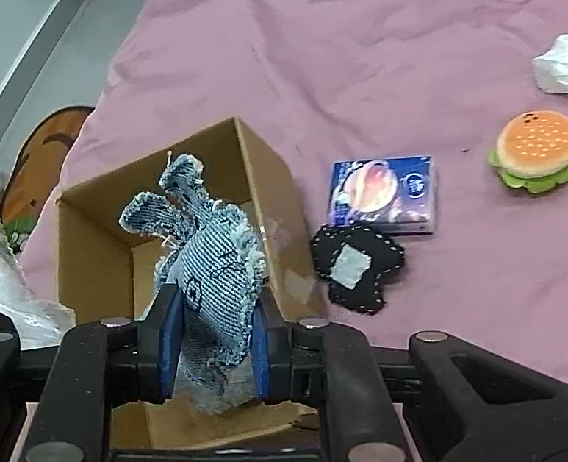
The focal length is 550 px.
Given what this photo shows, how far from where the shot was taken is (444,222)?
0.36 metres

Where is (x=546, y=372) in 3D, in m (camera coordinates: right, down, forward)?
(0.154, 0.085, 0.289)

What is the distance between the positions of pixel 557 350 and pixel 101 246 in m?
0.34

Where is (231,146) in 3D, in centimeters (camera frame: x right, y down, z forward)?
(-3.5, -5.7, 36.7)

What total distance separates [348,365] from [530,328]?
0.26 metres

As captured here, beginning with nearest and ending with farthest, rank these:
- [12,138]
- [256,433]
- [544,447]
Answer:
[544,447] → [256,433] → [12,138]

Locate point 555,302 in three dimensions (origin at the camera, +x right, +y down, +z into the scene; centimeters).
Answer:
(16.6, 4.7, 30.6)

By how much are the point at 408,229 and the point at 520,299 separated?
0.09m

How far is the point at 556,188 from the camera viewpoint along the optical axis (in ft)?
1.10

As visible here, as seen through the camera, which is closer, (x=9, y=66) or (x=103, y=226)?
(x=103, y=226)

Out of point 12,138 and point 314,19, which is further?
point 12,138

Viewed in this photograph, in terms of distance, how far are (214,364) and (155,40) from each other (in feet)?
1.66

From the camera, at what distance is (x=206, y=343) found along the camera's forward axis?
0.14 meters

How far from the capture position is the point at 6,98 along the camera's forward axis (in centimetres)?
139.5

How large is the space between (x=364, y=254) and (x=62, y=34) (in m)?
1.53

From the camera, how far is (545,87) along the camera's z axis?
369 mm

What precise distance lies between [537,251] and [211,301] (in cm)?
26.3

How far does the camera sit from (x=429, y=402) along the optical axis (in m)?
0.08

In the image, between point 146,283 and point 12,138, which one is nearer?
point 146,283

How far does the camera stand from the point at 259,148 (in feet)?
1.17

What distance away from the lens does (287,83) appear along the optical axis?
1.518 ft

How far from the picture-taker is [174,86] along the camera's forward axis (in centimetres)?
52.3

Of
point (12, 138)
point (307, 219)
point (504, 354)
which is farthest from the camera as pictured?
point (12, 138)
